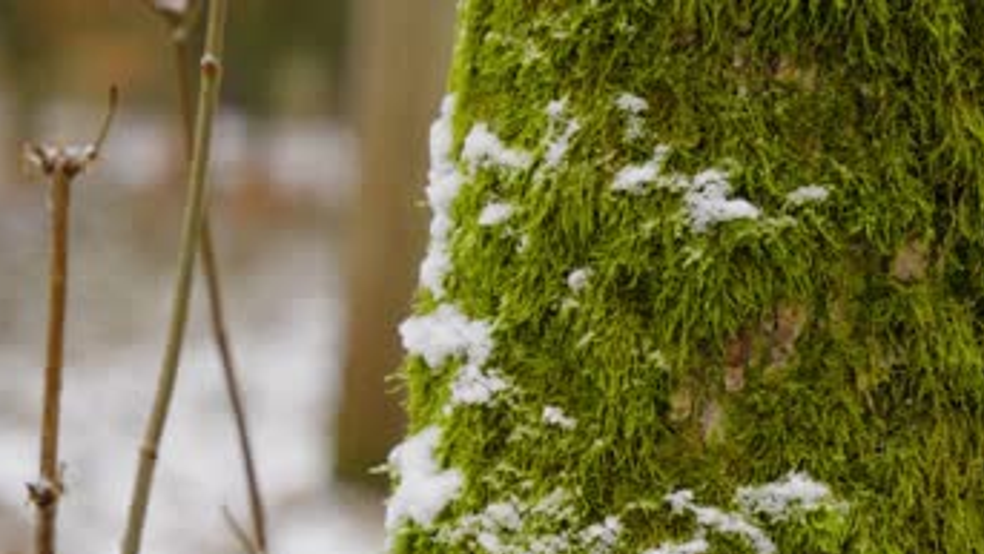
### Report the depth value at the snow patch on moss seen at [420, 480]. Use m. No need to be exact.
0.65

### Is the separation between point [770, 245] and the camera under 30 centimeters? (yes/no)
no

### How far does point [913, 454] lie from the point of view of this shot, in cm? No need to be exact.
61

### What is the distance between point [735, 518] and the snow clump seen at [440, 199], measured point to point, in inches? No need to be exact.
6

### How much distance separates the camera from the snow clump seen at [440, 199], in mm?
663

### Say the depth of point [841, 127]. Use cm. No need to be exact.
60

